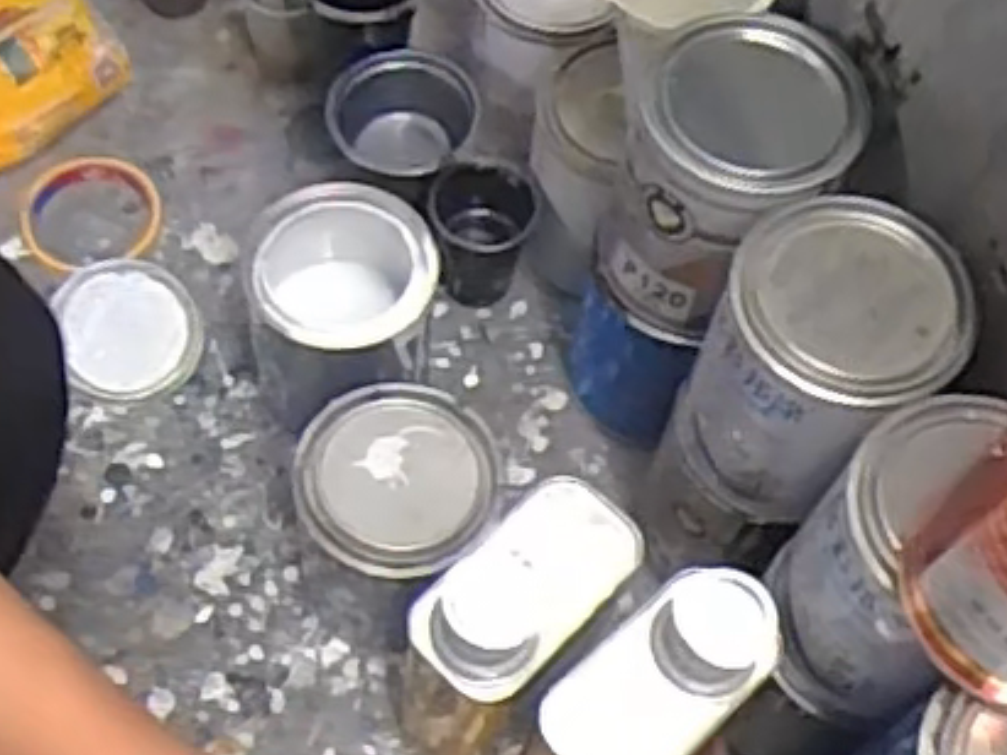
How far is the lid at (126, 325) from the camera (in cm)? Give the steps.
Edge pixels: (59, 332), (204, 332)
Physical span ≈ 9.3 cm
Apparent span = 204 - 59 = 145 px
Focal length ≈ 1420 px
Depth = focal length · physical span / apparent span = 1420 · 9.3 / 145 = 91.1 cm
